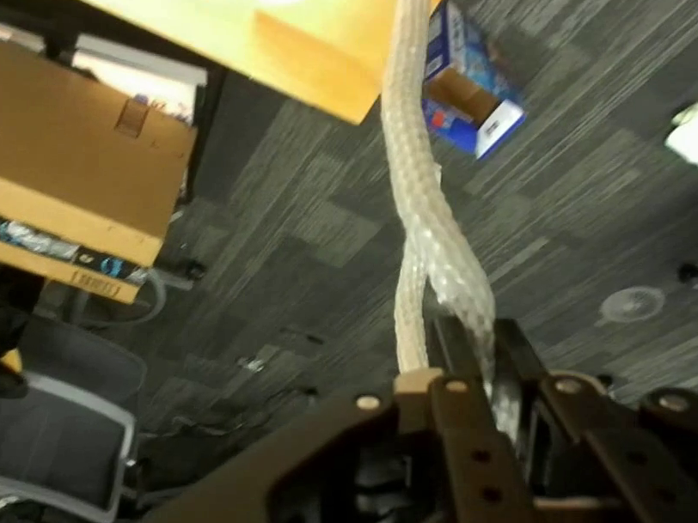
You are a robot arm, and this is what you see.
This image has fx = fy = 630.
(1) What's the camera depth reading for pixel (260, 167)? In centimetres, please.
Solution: 203
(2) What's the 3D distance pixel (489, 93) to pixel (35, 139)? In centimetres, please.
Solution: 104
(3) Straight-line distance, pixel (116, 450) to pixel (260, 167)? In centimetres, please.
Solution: 94
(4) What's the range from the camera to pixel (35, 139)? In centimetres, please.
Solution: 97
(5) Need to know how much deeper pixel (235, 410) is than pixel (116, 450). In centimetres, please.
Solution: 170
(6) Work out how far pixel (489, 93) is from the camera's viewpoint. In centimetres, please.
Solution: 156
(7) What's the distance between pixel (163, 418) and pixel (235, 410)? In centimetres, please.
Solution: 44
